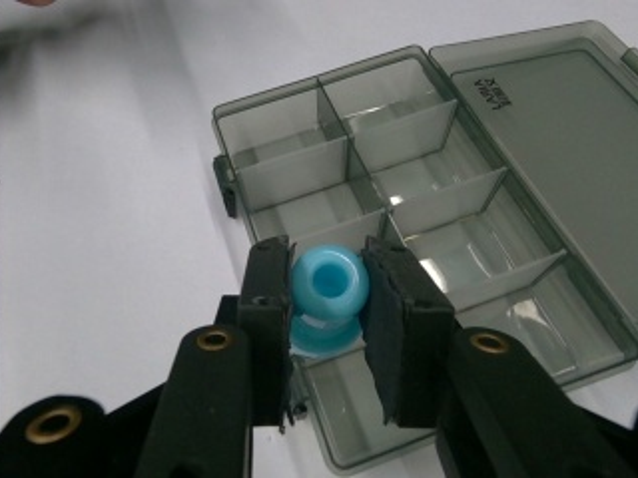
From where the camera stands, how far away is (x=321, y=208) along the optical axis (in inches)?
10.29

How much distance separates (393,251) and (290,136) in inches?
7.94

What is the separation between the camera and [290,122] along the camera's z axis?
27.4 cm

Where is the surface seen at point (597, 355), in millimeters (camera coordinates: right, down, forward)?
(134, 57, 222)

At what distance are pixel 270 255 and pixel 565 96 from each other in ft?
0.903

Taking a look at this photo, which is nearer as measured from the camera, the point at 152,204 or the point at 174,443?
the point at 174,443

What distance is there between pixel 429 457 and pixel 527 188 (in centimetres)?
13.5

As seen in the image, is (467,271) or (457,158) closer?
(467,271)

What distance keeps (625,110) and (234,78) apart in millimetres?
258

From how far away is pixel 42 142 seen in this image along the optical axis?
290mm

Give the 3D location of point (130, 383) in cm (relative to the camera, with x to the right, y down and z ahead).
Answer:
(-9.8, 7.5, 21.7)

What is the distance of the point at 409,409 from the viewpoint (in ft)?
0.258

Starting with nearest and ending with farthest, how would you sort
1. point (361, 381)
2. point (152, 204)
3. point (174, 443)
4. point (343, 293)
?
point (174, 443) → point (343, 293) → point (361, 381) → point (152, 204)

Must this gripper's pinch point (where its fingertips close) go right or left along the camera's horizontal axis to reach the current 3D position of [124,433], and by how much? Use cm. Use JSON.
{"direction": "left", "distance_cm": 2.8}

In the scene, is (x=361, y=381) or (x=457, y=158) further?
(x=457, y=158)

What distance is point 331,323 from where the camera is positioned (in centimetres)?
9.6

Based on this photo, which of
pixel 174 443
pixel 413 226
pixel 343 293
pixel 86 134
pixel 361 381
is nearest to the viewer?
pixel 174 443

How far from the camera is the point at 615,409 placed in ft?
0.693

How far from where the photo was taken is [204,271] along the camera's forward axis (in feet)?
0.803

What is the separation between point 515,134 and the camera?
10.83 inches

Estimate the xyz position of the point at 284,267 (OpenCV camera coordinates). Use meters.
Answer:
(-0.007, 0.006, 0.090)

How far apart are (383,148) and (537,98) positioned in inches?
4.52

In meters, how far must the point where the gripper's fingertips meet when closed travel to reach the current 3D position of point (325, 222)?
0.146

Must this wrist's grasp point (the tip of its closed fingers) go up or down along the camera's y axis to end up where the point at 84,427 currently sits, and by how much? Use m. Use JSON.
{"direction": "down", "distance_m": 0.018}

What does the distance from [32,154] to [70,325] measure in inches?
5.34

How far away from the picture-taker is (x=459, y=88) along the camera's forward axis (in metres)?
0.280

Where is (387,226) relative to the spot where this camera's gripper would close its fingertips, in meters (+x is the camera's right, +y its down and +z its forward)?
(0.034, -0.013, 0.104)
